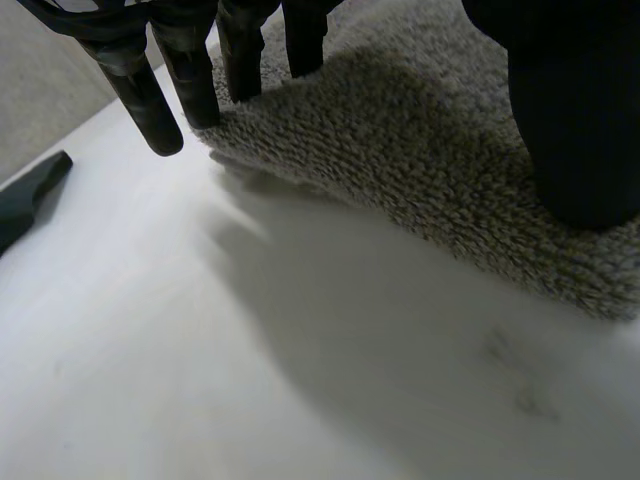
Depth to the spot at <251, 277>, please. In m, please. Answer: 0.171m
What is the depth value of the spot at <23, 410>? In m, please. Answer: 0.173m
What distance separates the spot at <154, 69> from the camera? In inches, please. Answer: 24.2in
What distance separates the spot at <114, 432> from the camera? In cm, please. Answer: 14.4cm
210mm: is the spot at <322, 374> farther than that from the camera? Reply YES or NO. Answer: NO
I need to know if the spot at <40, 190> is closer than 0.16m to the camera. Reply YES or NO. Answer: NO
